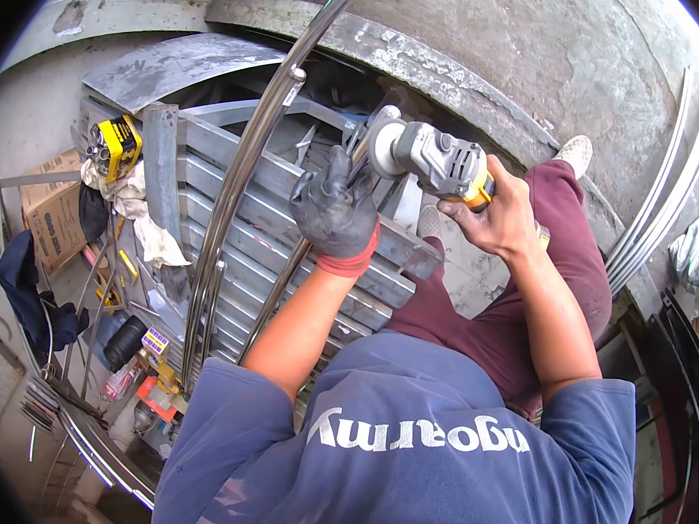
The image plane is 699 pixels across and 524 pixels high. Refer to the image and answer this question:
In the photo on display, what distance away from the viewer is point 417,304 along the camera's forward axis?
62.2 centimetres

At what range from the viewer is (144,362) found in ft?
3.84

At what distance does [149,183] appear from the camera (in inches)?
14.92

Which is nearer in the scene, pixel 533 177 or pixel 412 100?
pixel 533 177

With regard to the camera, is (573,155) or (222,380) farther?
(573,155)

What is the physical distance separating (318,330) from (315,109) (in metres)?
0.93

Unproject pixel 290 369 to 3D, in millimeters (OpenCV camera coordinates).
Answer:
(-84, 151, 352)

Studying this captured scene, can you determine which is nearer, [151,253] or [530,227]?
[530,227]

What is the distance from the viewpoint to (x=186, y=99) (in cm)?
78.1

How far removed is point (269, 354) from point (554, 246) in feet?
1.80

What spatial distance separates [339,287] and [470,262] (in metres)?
1.14

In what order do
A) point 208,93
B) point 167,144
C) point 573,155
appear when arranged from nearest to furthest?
point 167,144
point 573,155
point 208,93

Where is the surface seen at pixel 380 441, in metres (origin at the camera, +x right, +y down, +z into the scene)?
(0.026, 0.163, 0.203)

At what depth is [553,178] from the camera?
550 mm

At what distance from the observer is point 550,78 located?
54.9 centimetres

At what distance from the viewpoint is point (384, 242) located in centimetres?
40.1

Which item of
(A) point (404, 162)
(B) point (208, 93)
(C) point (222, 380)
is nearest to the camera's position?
(A) point (404, 162)

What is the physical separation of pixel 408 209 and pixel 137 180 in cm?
60.2

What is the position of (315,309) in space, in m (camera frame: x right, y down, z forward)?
(-0.048, 0.066, 0.371)

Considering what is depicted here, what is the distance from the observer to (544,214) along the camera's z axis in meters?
0.50

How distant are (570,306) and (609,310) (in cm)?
14.4

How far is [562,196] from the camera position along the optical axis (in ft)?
1.66

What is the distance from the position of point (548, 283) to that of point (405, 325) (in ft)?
1.04
